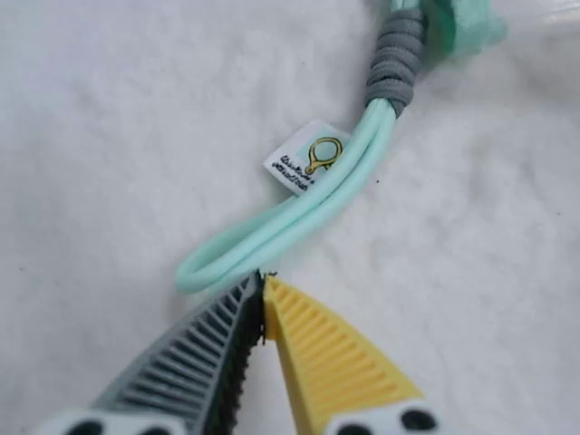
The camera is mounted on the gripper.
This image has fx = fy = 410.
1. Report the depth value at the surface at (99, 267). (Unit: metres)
0.169 metres
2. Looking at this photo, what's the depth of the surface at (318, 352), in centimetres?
9.9 centimetres
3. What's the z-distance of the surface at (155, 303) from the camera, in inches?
6.4 inches
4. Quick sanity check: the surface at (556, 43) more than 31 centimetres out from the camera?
No
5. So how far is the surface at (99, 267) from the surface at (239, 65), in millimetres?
104 millimetres
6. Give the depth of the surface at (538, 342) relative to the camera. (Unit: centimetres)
14.3 centimetres
